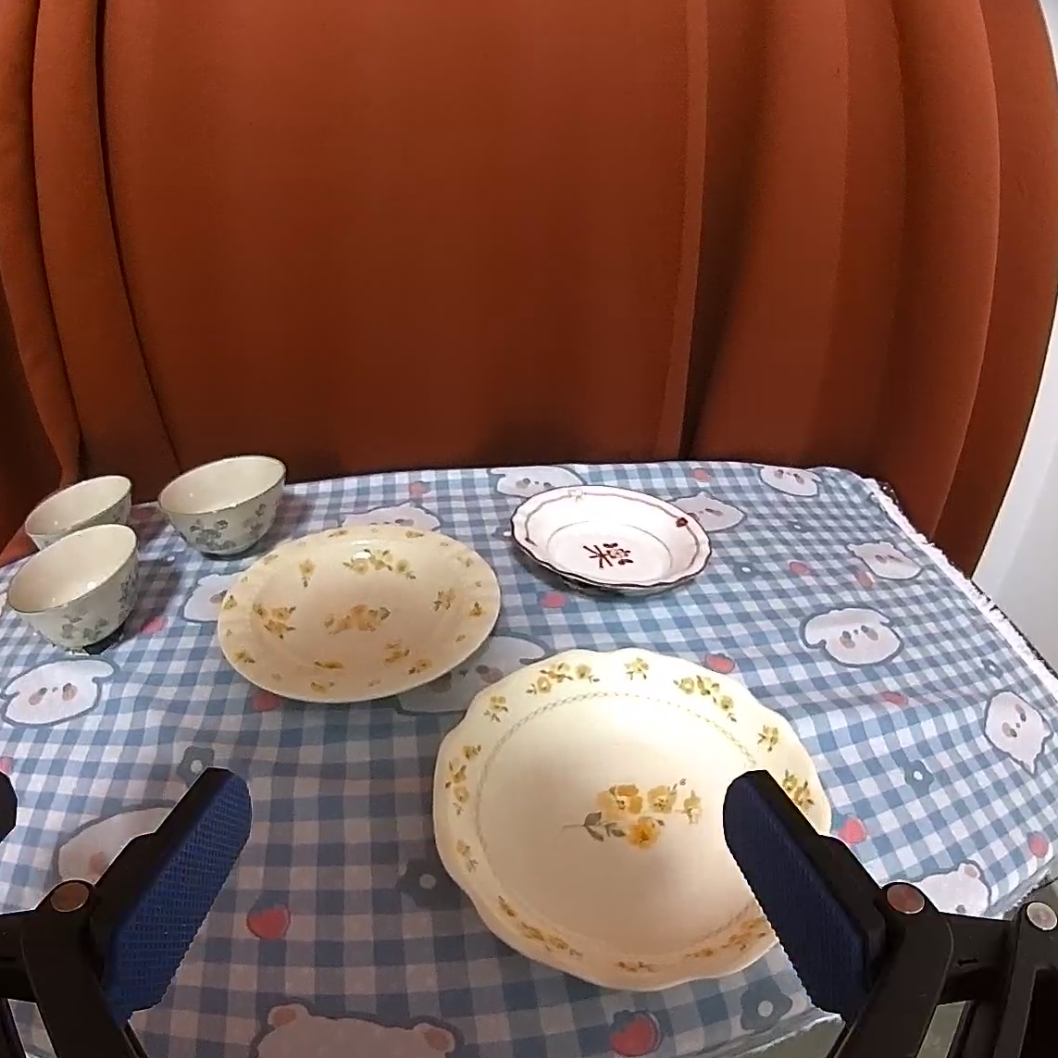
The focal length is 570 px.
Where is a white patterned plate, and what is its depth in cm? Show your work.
Position in the image: (616, 540)
Endpoints: (513, 519), (708, 558)
Span in pixels = sqrt((708 - 513)^2 + (558 - 519)^2) = 199 px
Real span: about 17.5 cm
Distance = focal length * real span / span in pixels = 570 * 17.5 / 199 = 50.1 cm
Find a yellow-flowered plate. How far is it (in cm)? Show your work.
Position in the image: (358, 610)
Endpoints: (218, 628), (499, 598)
Span in pixels = sqrt((499 - 218)^2 + (628 - 598)^2) = 283 px
Real span: about 20.3 cm
Distance = focal length * real span / span in pixels = 570 * 20.3 / 283 = 40.9 cm
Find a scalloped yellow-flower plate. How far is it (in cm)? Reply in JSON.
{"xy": [579, 781], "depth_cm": 31.2}
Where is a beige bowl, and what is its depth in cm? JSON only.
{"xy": [55, 518], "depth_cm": 48.2}
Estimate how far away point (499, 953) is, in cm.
23.9
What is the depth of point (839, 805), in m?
0.297
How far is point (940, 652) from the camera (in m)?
0.410
